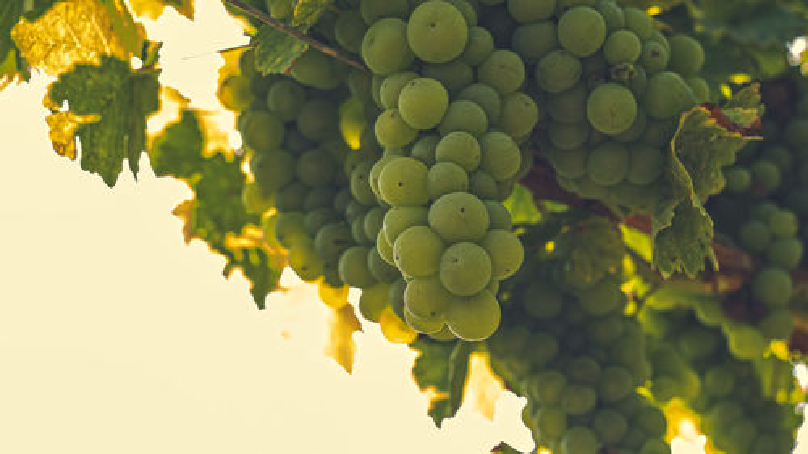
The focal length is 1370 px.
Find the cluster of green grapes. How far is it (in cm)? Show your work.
Pixel: (718, 385)
Opposite edges: (640, 314), (791, 451)
Apparent size = √((791 − 640)² + (451 − 314)²) = 204 px
True size ≈ 7.8 cm
Distance from the camera = focal length × true size ÷ apparent size = 1370 × 7.8 ÷ 204 = 52.4 cm
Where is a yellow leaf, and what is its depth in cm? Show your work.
Pixel: (343, 336)
Opposite edges: (345, 306), (345, 369)
Apparent size = 369 − 306 = 63 px
True size ≈ 2.1 cm
Distance from the camera = focal length × true size ÷ apparent size = 1370 × 2.1 ÷ 63 = 45.7 cm
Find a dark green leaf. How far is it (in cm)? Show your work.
Pixel: (112, 112)
Opposite edges: (104, 57), (113, 184)
Apparent size = √((113 − 104)² + (184 − 57)²) = 127 px
True size ≈ 3.9 cm
Distance from the camera = focal length × true size ÷ apparent size = 1370 × 3.9 ÷ 127 = 42.1 cm
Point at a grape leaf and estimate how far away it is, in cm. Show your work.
Pixel: (217, 204)
Opposite edges: (168, 126), (269, 291)
Apparent size = √((269 − 168)² + (291 − 126)²) = 193 px
True size ≈ 6.6 cm
Distance from the camera = focal length × true size ÷ apparent size = 1370 × 6.6 ÷ 193 = 46.8 cm
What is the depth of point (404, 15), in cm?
37.1
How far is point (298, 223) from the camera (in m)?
0.427
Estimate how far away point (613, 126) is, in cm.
37.8
